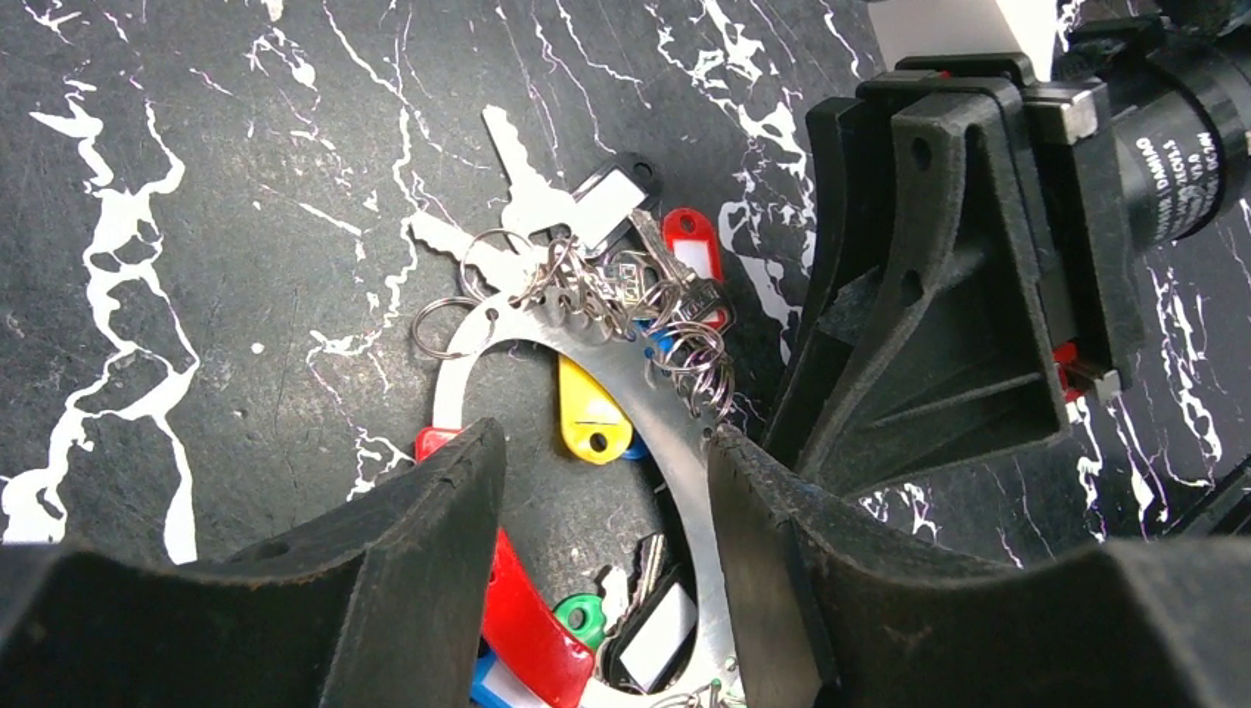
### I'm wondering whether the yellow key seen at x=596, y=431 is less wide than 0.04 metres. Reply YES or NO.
YES

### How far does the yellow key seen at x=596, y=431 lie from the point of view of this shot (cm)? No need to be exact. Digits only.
19

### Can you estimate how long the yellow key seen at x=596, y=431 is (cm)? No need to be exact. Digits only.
3

